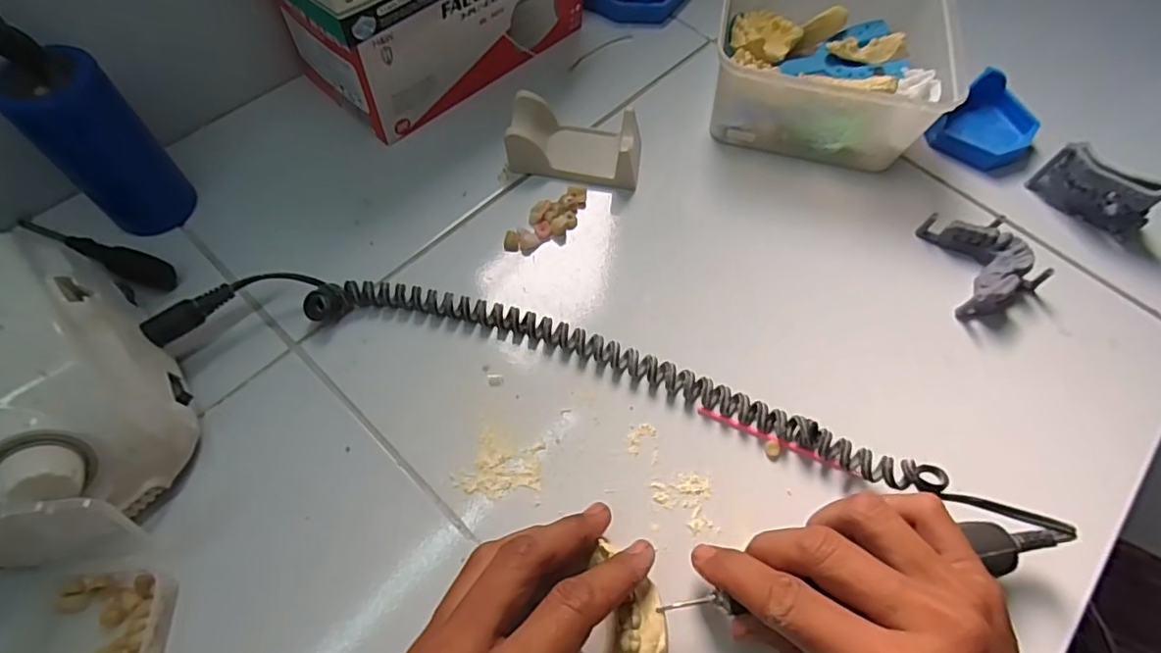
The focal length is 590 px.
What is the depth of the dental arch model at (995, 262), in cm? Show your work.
Edge pixels: (936, 213), (986, 316)
Physical size ≈ 7.6 cm
Apparent size = √((986 - 936)² + (316 - 213)²) = 114 px
Distance = focal length × physical size / apparent size = 590 × 7.6 / 114 = 39.3 cm
